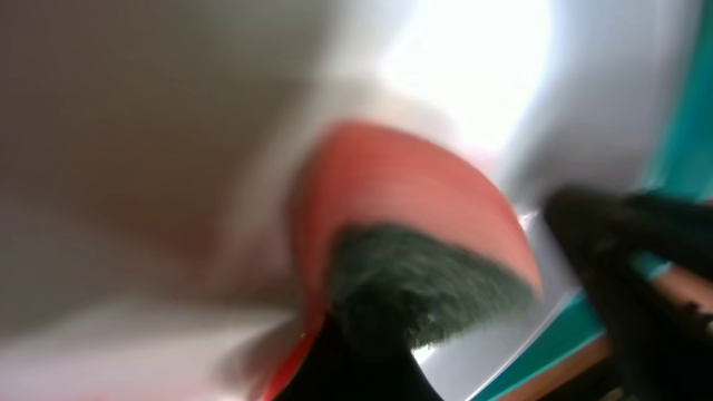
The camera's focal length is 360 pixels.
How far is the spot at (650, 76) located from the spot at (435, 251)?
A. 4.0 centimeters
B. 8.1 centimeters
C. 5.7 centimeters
B. 8.1 centimeters
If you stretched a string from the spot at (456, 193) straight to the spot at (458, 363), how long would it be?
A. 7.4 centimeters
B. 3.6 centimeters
A. 7.4 centimeters
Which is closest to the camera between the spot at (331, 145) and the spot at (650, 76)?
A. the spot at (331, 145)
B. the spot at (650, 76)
A. the spot at (331, 145)
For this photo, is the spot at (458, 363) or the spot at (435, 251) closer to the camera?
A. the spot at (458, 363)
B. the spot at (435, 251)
B. the spot at (435, 251)
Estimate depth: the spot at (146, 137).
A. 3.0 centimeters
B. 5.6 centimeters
B. 5.6 centimeters
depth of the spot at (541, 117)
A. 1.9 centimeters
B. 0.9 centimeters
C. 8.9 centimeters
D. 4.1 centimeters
C. 8.9 centimeters
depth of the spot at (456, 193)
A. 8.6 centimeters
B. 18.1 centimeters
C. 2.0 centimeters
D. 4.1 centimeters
A. 8.6 centimeters
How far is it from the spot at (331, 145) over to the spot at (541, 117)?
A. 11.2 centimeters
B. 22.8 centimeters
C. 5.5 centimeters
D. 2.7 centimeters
C. 5.5 centimeters
